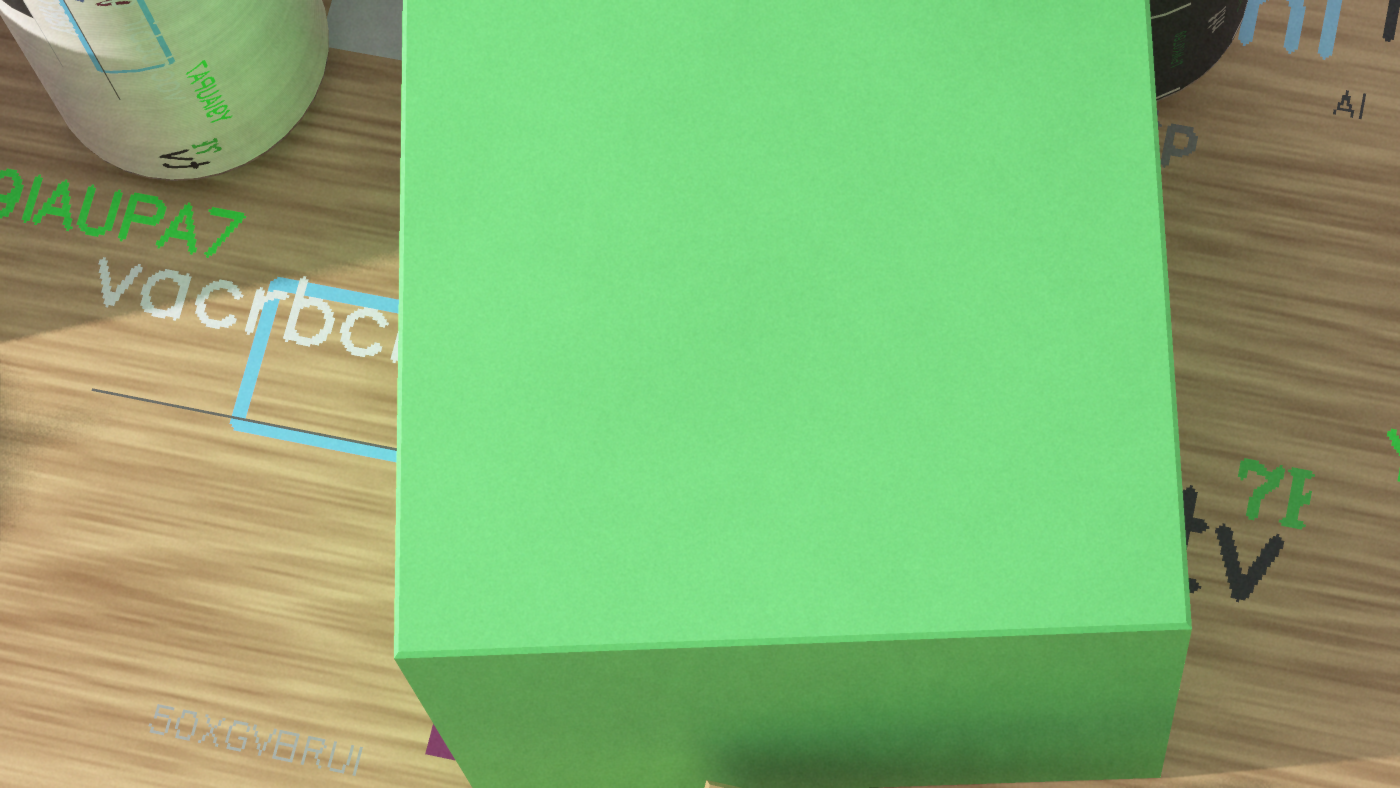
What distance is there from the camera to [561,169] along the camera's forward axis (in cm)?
53.1

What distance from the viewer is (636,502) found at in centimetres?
51.1

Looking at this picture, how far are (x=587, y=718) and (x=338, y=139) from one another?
0.147 metres

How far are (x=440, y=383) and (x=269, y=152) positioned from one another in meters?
0.134

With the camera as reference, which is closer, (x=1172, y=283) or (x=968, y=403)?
(x=968, y=403)

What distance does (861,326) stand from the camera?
0.518 meters

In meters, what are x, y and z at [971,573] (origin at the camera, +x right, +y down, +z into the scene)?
(0.040, 0.026, 0.504)

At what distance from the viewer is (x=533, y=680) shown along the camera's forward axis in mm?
520

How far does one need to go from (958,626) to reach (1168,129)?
158mm

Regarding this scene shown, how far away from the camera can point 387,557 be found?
0.612 meters

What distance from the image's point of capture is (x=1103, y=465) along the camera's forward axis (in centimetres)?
50.8

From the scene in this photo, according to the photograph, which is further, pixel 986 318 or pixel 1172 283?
pixel 1172 283

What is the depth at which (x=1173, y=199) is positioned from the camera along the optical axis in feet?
2.044

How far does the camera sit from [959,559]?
50.5 cm

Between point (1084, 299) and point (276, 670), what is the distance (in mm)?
171

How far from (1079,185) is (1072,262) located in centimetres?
1.3

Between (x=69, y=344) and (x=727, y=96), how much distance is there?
0.521 ft

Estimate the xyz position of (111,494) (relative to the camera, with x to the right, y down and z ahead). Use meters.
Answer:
(-0.106, 0.018, 0.620)

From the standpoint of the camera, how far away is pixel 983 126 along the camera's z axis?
52.8 cm

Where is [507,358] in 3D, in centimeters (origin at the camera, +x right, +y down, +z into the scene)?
(-2.9, -0.5, 52.1)
